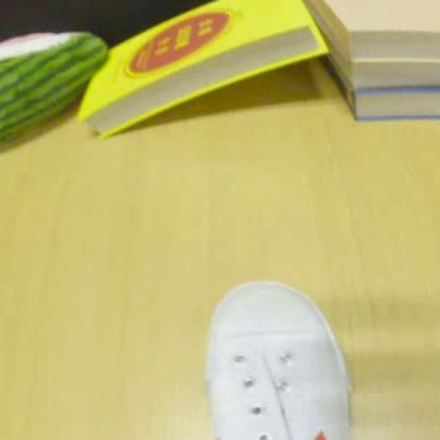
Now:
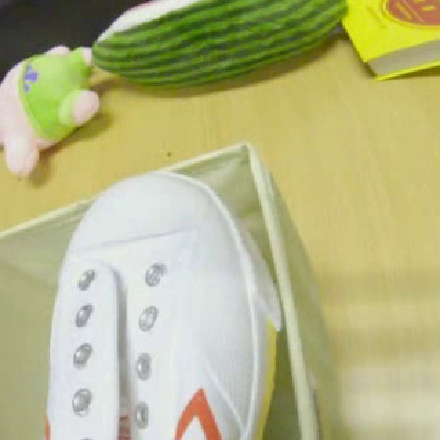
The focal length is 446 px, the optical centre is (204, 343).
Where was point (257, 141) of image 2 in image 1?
out of view
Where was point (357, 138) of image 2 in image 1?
[47, 203]
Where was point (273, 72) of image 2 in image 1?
[29, 136]
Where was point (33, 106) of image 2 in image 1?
out of view
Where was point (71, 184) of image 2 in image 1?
out of view
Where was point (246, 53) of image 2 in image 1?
out of view
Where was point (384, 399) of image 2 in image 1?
out of view
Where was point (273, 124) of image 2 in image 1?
out of view
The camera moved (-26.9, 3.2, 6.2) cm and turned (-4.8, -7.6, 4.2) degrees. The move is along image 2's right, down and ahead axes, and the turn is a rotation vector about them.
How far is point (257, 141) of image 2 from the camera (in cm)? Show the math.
Match in image 1: out of view, so can't triangulate
Depth ≈ 40.6 cm
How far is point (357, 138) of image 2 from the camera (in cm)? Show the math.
Match in image 1: (47, 203)
Lens distortion: too large to triangulate
Depth ≈ 36.7 cm
